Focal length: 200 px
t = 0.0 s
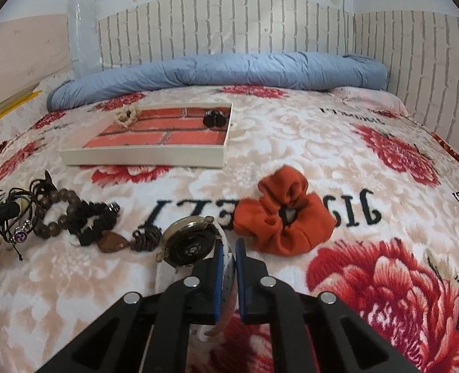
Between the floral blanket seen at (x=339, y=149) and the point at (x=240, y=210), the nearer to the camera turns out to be the point at (x=240, y=210).
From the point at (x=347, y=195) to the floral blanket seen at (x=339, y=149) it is 0.14 m.
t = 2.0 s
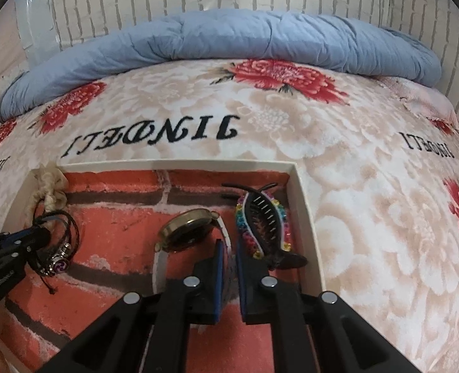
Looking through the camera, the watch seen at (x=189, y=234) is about 0.13 m away.
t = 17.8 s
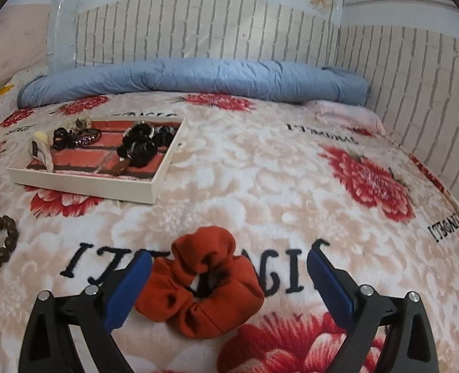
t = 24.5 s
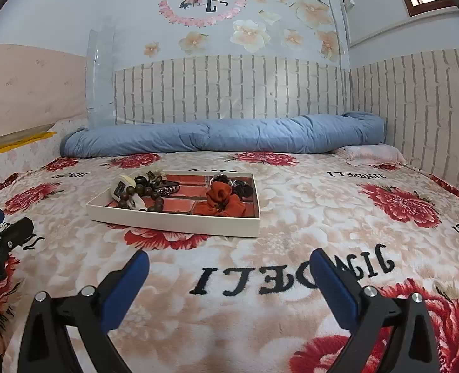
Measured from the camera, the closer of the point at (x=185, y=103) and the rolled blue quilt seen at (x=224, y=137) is the rolled blue quilt seen at (x=224, y=137).
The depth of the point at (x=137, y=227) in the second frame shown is 0.16 m.
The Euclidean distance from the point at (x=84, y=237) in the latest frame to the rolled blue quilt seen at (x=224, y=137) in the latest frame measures 0.77 m.
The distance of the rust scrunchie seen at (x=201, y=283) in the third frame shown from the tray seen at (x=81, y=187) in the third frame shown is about 0.20 m.
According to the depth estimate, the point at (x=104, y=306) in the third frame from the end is 0.11 m from the camera.
